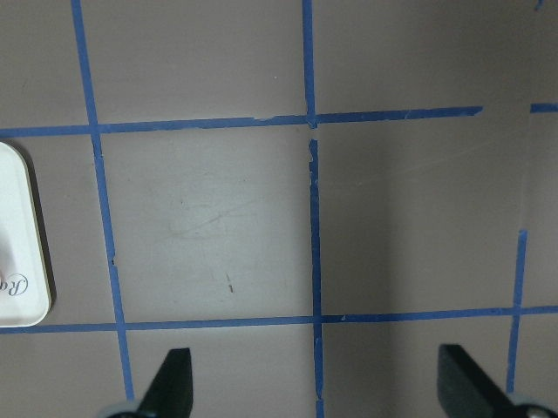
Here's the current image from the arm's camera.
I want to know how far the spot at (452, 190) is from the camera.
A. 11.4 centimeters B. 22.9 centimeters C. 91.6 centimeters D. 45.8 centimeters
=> D
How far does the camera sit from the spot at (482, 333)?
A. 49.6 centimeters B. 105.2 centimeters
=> A
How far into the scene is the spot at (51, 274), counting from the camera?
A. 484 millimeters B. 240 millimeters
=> A
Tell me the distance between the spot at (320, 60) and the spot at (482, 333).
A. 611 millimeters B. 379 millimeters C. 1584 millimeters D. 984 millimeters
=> B
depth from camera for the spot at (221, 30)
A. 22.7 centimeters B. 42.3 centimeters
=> B
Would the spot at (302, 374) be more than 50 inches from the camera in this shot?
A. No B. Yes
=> A
